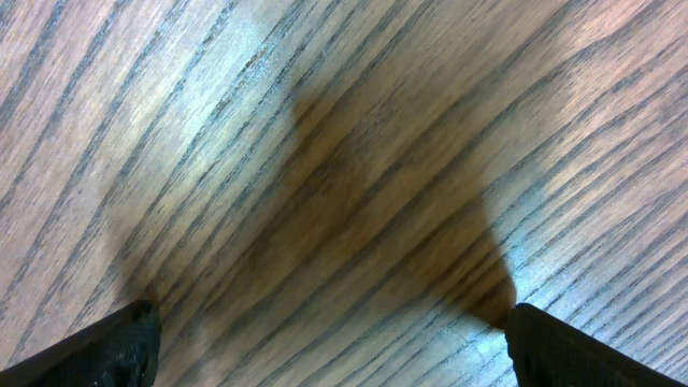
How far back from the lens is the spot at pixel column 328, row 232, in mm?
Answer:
about 91 millimeters
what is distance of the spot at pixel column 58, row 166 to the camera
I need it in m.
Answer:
about 0.086 meters
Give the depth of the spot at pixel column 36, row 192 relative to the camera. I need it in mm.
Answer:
about 87 millimeters
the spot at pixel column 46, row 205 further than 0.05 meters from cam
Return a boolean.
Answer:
true
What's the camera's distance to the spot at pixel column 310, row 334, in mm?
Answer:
about 100 millimeters
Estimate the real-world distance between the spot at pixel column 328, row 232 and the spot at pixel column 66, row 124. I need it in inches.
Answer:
about 2.7 inches
